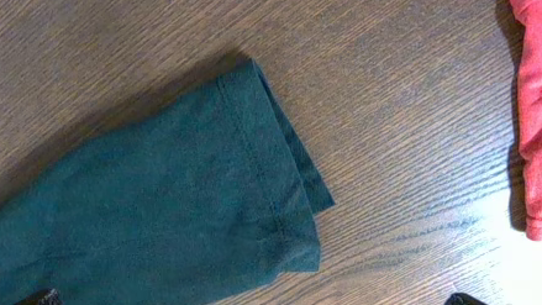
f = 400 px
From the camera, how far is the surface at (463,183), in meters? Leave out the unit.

0.249

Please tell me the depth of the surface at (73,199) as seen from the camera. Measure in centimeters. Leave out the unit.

25.9

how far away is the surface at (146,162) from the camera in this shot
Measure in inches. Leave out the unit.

10.0

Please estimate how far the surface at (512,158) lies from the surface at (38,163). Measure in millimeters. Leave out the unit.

311

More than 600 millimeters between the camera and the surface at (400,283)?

no

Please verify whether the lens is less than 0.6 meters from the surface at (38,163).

yes

